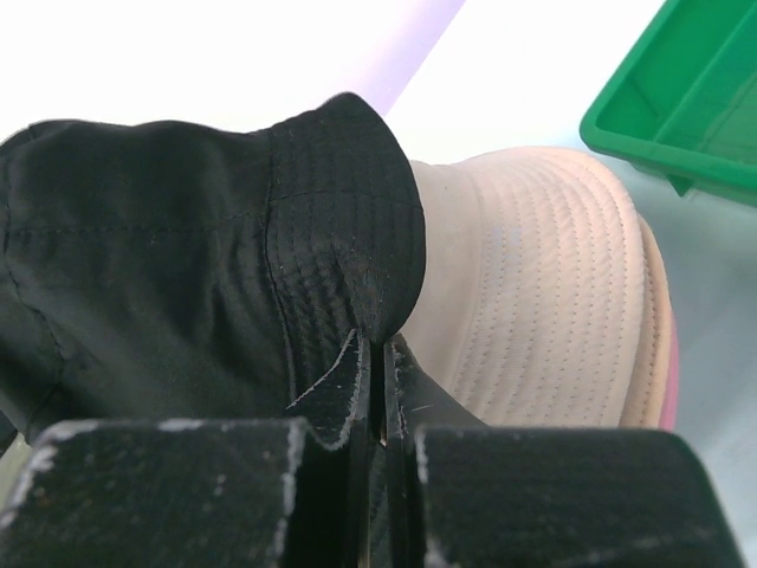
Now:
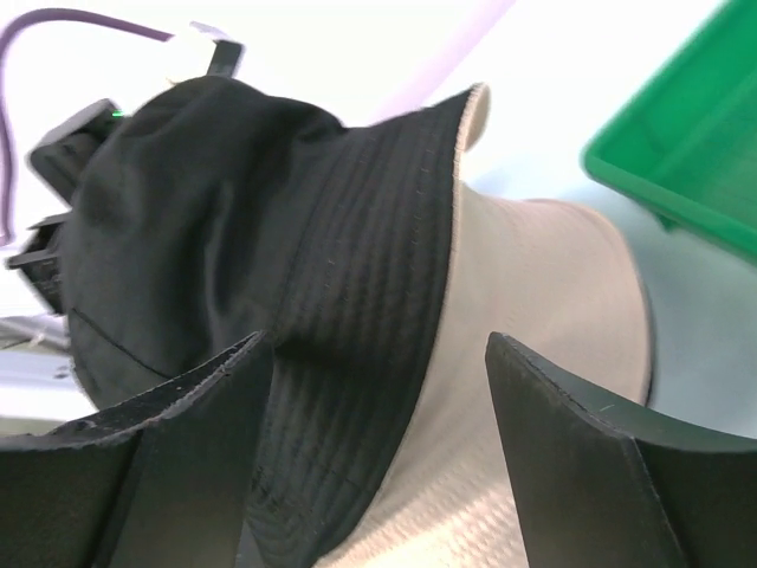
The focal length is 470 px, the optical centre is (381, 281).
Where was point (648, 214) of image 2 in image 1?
[658, 179]
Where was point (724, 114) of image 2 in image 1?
[714, 66]
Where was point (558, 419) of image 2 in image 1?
on the gripper
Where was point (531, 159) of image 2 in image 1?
[516, 144]
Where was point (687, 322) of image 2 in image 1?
[722, 282]
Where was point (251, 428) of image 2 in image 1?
on the gripper
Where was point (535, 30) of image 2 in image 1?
[493, 17]
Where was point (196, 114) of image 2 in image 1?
moved
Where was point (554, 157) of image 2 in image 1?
[540, 139]
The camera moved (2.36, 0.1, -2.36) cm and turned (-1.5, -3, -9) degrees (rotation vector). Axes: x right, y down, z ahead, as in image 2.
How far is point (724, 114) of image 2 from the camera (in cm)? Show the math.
Same point in image 1: (714, 66)
Lens distortion: small
Without the rotation = (714, 66) rotated by (1.5, 3, 9) degrees = (789, 102)
Shift in x = 789 - 724 = 65 px
Pixels from centre = 789 - 381 = 408 px
Depth = (focal length × move right - pixels from centre × move ahead) / shift = (470 × 2.36 - 408 × (-2.36)) / 65 = (1109.2 - (-962.88)) / 65 = 2072.08 / 65 = 31.9 cm
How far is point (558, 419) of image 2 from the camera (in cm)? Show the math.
Same point in image 1: it moves with the camera, so can't triangulate
Depth ≈ 8.7 cm
